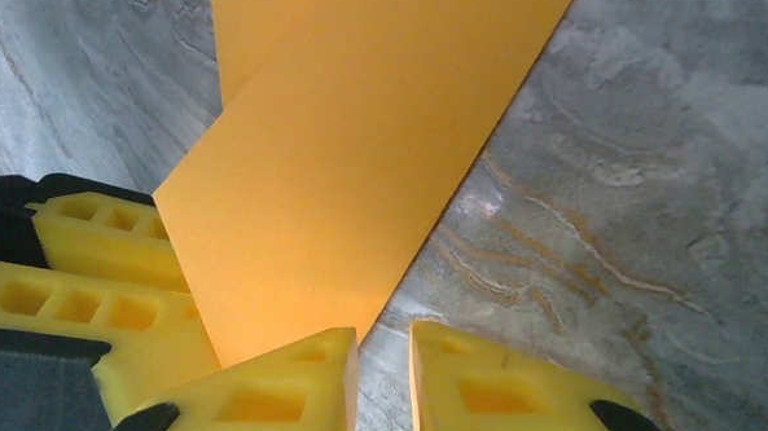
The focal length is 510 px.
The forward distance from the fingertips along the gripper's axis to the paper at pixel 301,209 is 1 inch.
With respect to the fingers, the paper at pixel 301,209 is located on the left.
